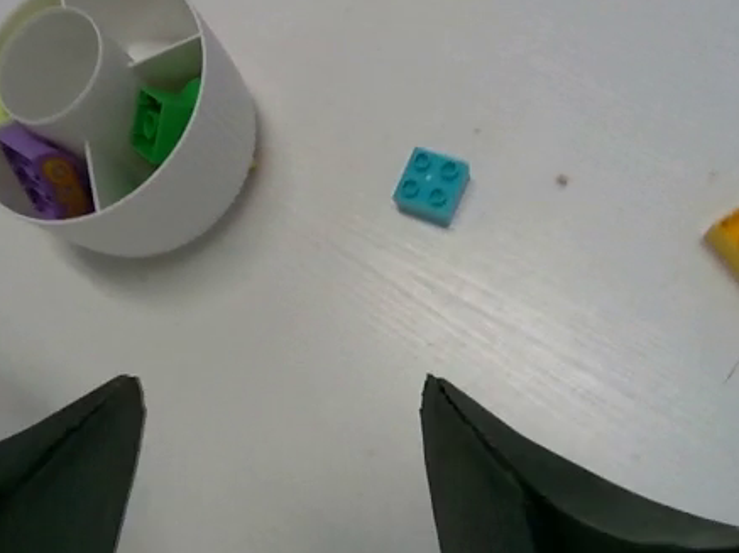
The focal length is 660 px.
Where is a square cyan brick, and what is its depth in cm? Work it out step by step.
Location: (432, 186)
Edge pixels: (419, 217), (444, 154)
Size in pixels = sqrt((444 - 419)**2 + (217 - 154)**2) = 68 px
Physical size ~ 3.6 cm
Depth = focal length * physical size / size in pixels = 660 * 3.6 / 68 = 34.9 cm
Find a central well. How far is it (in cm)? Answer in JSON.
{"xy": [56, 65], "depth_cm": 35.3}
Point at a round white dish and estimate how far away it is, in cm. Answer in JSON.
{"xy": [175, 183], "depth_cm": 33.6}
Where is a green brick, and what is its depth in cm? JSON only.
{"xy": [161, 122], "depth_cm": 32.5}
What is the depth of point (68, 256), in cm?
44.5
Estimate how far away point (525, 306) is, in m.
0.351
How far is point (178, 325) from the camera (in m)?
0.411
